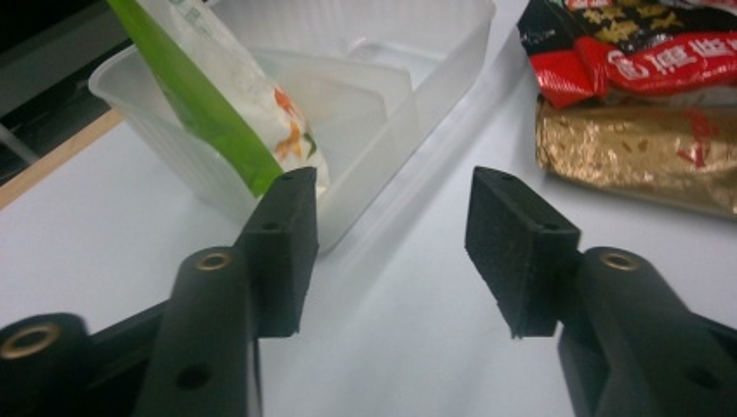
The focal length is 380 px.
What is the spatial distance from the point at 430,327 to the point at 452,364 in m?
0.020

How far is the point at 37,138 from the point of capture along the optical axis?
5.247 feet

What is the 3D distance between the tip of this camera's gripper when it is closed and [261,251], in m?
0.046

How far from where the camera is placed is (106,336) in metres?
0.067

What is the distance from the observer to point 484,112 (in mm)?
279

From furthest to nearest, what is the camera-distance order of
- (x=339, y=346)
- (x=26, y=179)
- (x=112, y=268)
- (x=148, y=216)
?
(x=26, y=179)
(x=148, y=216)
(x=112, y=268)
(x=339, y=346)

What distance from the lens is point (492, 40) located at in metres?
0.337

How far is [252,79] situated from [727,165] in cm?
23.8

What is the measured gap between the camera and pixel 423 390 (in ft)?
0.552

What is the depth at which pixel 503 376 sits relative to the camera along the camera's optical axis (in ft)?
0.547

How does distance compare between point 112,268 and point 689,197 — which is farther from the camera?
point 112,268

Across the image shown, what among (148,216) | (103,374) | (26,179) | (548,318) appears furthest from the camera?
(26,179)

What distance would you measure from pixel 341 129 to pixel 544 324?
0.608 feet

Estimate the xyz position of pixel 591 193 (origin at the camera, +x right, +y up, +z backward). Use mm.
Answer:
(131, 9, -221)

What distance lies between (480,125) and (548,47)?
0.068 meters

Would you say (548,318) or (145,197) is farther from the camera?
(145,197)

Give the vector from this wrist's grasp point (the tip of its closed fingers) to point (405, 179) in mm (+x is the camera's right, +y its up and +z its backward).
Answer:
(14, 21, -136)

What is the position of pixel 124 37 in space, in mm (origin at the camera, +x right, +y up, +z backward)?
(-986, 693, -1509)

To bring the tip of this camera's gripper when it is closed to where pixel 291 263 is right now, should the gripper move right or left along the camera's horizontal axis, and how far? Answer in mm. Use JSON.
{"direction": "left", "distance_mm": 27}

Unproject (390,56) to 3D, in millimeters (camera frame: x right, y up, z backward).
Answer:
(19, 138, -340)

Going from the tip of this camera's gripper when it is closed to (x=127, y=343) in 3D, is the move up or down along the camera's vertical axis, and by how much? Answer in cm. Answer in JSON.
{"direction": "down", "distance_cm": 2.2}

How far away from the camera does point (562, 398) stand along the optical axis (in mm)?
158

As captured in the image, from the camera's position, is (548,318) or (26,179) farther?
(26,179)

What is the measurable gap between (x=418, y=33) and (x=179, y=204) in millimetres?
235

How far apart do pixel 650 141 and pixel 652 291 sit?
6.83 inches

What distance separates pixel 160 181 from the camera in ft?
0.927

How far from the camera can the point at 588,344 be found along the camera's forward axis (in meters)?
0.071
